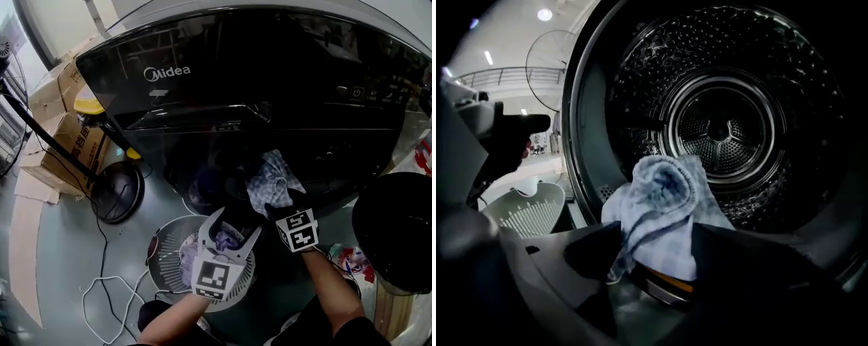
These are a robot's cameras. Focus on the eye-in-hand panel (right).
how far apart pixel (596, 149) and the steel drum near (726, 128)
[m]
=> Just about 0.499 meters.
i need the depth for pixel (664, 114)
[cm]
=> Approximately 47.3 centimeters.
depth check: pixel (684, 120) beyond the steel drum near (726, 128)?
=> yes
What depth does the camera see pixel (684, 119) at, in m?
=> It's 0.476 meters away.
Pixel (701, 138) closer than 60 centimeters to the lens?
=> yes
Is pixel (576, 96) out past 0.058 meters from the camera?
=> yes
